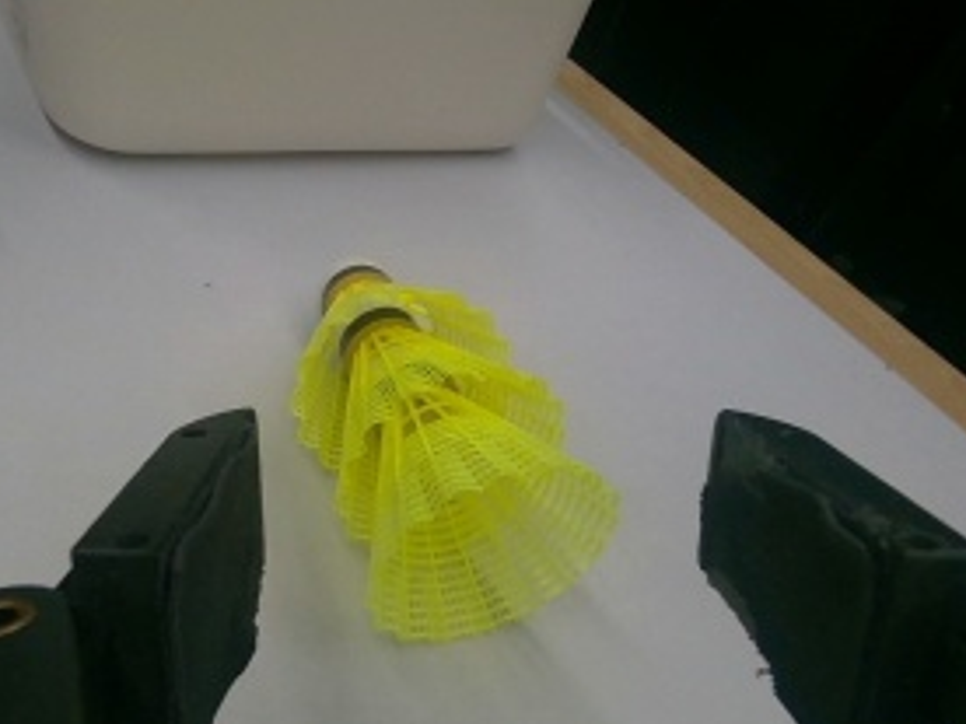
Along the horizontal axis of the image, is the shuttlecock seen at <379, 368> left or right of the white bin seen at <169, 71>?
right

Is the shuttlecock seen at <379, 368> more than 100 millimetres in width? Reply YES or NO.
NO

Relative to the photo, should the shuttlecock seen at <379, 368> be pushed down or up so it arrives at the white bin seen at <169, 71>?
up

